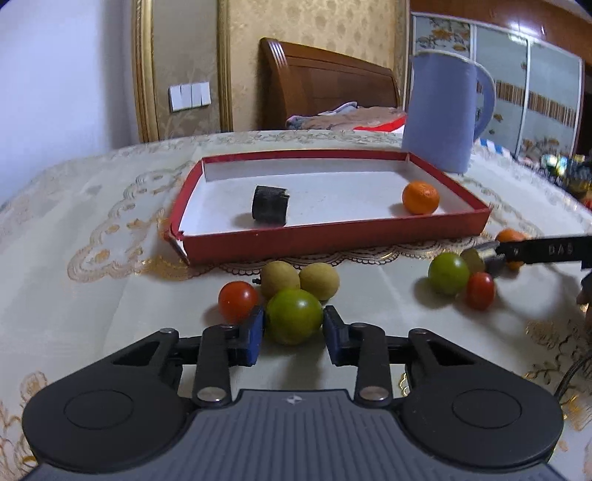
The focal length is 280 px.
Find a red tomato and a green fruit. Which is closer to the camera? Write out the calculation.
Red tomato: at (237, 298), depth ≈ 16.1 cm
Green fruit: at (292, 313), depth ≈ 13.7 cm
Compare the depths: 13.7 < 16.1
Answer: green fruit
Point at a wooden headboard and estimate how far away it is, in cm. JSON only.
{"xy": [309, 80], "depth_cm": 126.1}
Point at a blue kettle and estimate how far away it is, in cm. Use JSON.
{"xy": [440, 132], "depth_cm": 42.3}
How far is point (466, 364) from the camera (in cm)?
6.9
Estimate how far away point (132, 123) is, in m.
0.76
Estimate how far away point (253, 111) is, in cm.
117.4
